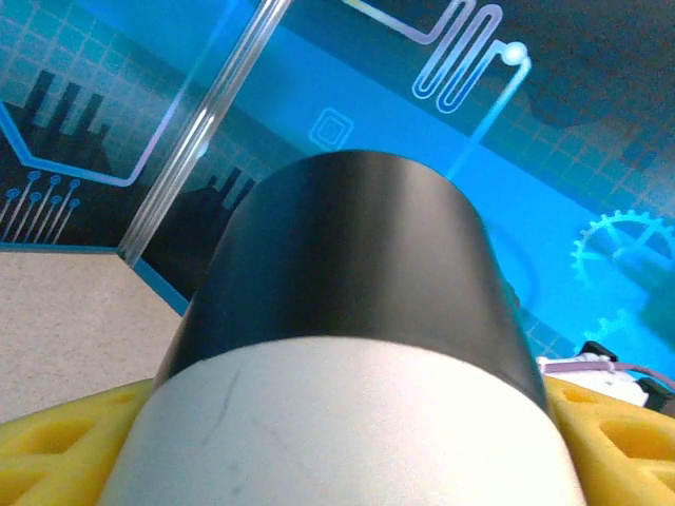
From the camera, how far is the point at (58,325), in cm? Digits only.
60.0
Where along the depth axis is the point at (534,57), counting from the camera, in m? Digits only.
0.692
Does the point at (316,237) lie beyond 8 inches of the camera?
no
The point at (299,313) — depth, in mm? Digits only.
68
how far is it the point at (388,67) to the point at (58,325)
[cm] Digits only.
70.6
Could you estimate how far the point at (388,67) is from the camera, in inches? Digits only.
30.5
